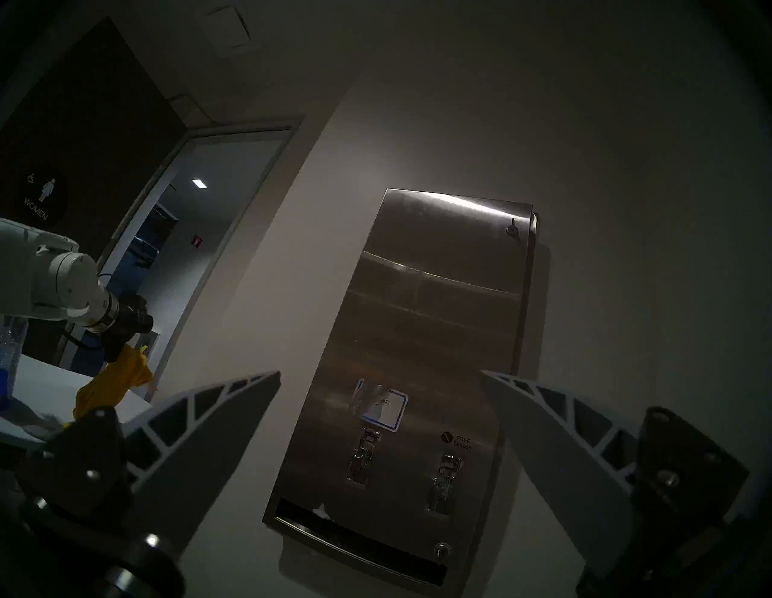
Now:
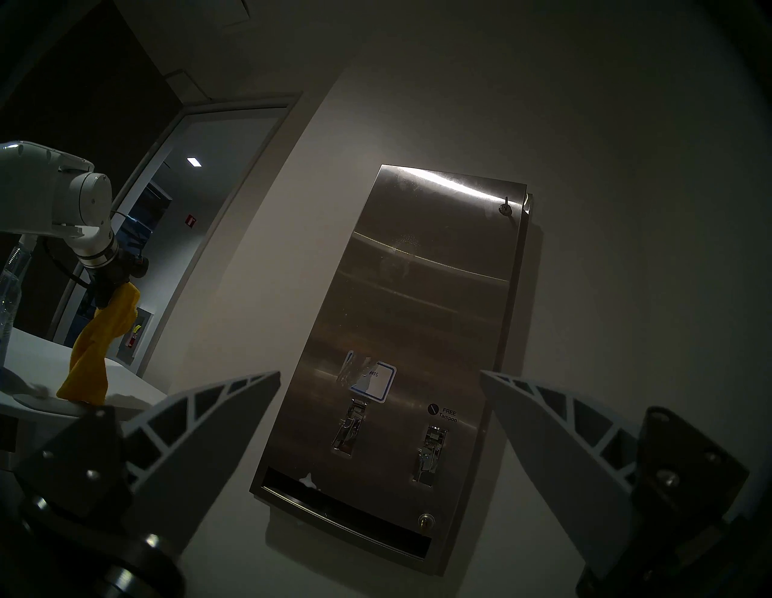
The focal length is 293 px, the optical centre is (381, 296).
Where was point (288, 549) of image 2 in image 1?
[303, 578]
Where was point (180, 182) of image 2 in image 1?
[186, 203]
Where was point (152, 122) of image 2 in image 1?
[157, 145]
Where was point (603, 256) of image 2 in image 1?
[612, 274]
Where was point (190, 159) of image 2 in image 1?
[195, 181]
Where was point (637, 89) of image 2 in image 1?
[637, 101]
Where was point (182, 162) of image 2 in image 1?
[188, 184]
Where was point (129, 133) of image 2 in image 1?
[134, 157]
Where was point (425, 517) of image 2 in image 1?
[441, 547]
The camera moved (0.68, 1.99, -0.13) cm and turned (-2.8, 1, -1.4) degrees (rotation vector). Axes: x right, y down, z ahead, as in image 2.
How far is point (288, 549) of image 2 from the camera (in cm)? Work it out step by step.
Match in image 1: (303, 578)
Lens distortion: too large to triangulate
Depth ~ 41.7 cm
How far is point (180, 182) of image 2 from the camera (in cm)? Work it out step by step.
Match in image 1: (186, 203)
Lens distortion: too large to triangulate
Depth ~ 318.6 cm
